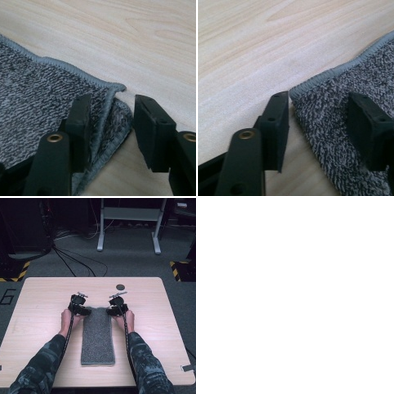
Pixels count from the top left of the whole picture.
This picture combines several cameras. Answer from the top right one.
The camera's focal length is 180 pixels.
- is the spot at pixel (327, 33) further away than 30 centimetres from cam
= no
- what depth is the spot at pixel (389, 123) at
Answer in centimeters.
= 6.7
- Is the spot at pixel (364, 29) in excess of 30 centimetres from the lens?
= no
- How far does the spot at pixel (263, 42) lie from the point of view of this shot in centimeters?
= 13.3
